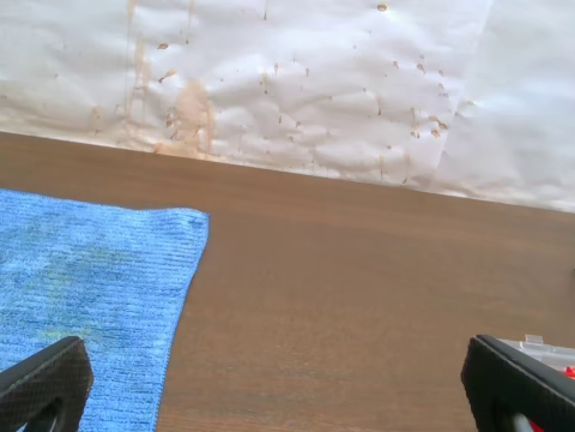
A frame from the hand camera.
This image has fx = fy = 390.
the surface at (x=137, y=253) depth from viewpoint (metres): 0.379
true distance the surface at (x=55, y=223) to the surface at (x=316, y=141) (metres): 0.376
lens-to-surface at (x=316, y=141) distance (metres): 0.601
